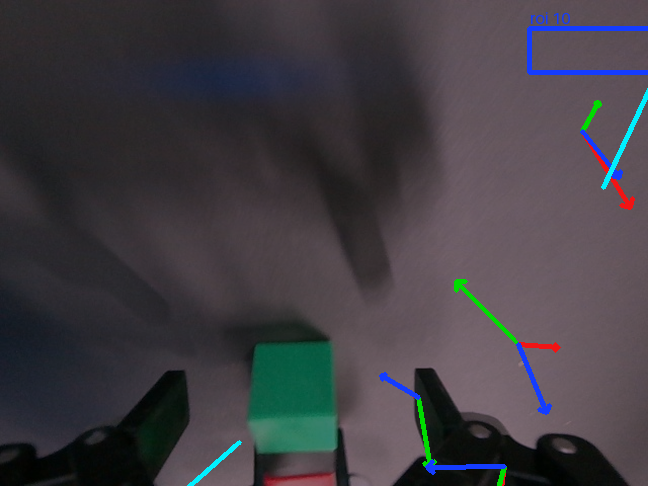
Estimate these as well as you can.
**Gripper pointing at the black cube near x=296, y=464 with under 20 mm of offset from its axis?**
No.

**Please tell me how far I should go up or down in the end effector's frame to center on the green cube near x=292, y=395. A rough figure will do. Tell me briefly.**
It's 6 mm up.

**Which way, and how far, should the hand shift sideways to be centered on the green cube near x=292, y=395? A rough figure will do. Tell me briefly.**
About 3 mm to the left, I think.

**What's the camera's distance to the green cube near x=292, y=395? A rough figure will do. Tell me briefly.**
Roughly 151 mm from the viewpoint.

